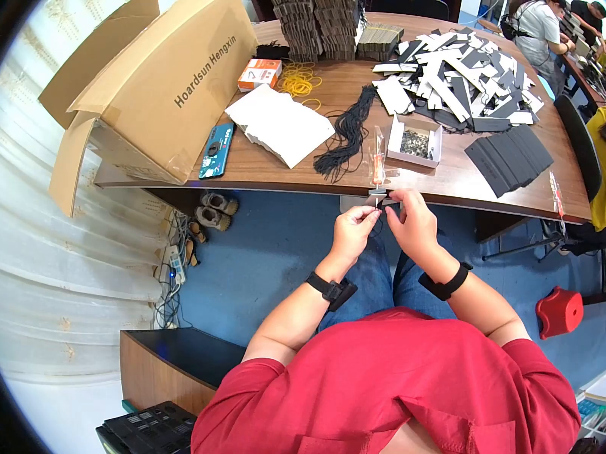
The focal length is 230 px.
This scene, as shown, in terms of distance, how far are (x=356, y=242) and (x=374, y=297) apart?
20.8 cm

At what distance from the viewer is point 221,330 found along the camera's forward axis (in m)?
1.164

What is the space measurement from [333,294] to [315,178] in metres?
0.222

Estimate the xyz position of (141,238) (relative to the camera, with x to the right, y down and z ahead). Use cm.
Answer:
(-86.6, 6.9, 103.1)

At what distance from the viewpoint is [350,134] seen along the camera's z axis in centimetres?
44.8

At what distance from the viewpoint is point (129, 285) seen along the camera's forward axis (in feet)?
3.225

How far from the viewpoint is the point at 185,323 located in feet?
3.895

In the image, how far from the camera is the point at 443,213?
1094 mm

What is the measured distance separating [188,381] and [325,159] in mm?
750

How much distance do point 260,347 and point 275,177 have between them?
32.4cm

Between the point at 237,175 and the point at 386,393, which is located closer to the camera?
the point at 386,393

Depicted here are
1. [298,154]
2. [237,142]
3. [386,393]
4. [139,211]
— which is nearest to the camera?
[386,393]

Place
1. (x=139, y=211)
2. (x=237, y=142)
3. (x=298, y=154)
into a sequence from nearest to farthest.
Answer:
1. (x=298, y=154)
2. (x=237, y=142)
3. (x=139, y=211)

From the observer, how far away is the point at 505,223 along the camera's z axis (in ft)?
3.093

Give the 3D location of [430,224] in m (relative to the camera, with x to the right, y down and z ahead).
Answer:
(0.213, -0.002, 0.350)

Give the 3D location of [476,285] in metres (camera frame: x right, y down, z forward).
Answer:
(0.283, 0.100, 0.299)

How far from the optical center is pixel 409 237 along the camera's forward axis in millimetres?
352

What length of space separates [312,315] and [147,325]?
127.2 centimetres

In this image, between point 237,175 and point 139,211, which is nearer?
point 237,175

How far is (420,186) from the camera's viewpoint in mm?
390

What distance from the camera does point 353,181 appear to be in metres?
0.430

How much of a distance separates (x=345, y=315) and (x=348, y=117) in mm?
448

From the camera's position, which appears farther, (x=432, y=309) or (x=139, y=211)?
(x=139, y=211)
